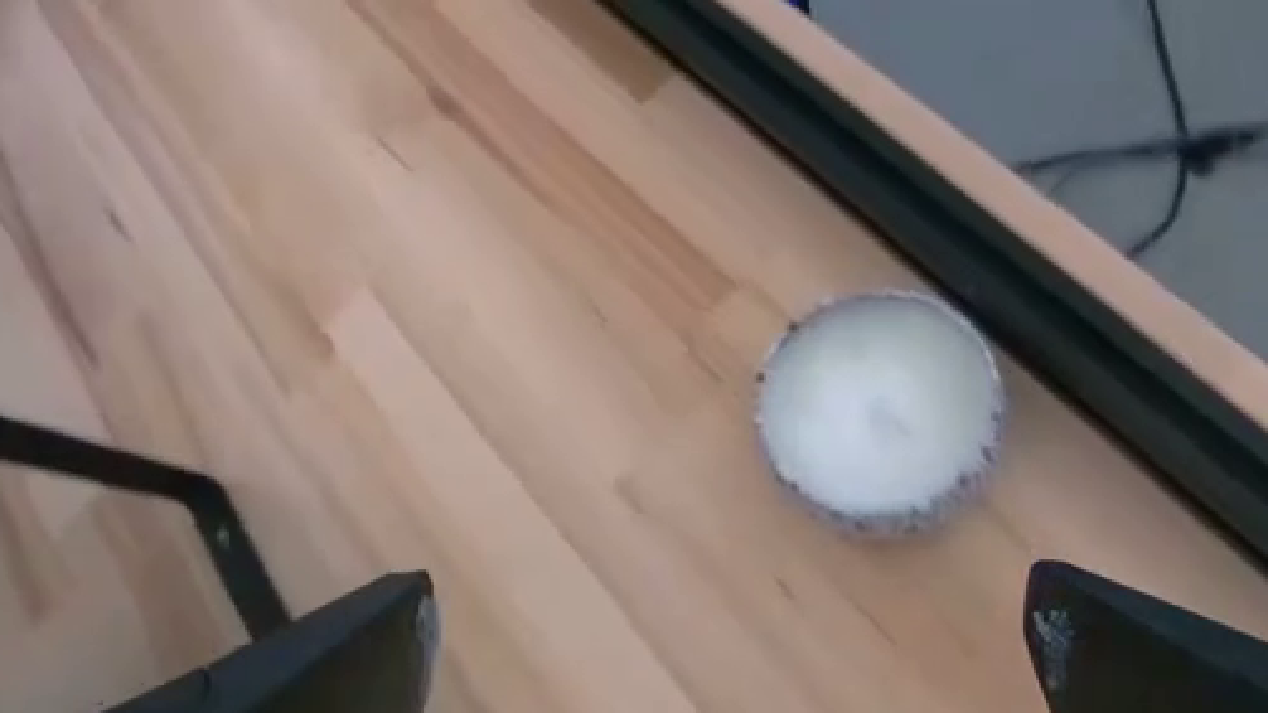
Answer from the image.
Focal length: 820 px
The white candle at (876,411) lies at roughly 205 millimeters from the camera.
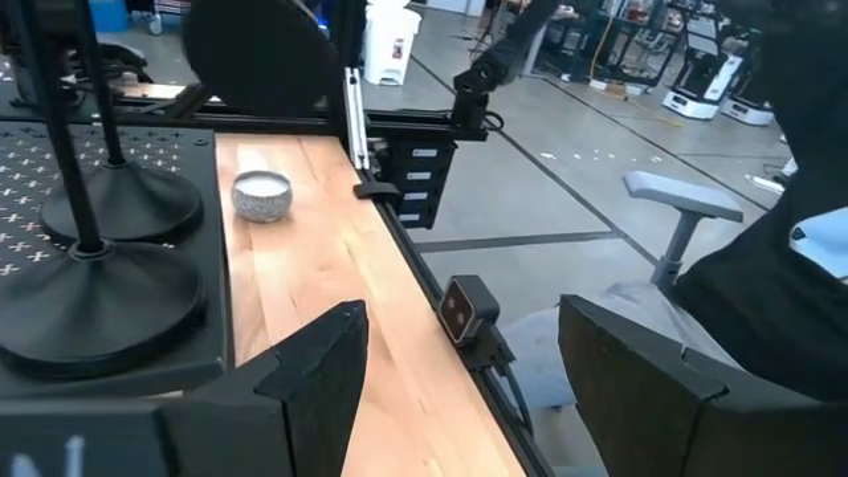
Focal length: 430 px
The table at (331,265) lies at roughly 434 millimeters from the camera.
